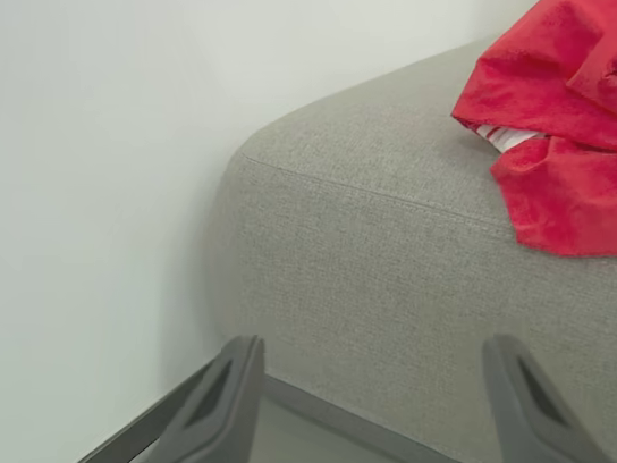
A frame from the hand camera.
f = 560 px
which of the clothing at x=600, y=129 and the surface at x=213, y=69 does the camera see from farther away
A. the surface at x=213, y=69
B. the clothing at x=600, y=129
A
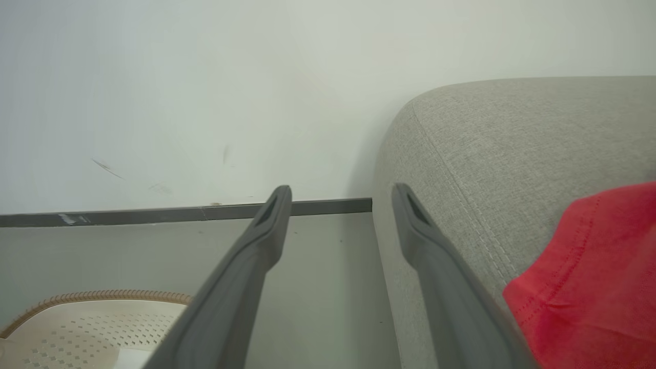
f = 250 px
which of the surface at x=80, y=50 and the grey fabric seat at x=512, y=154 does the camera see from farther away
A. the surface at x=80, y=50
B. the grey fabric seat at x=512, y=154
A
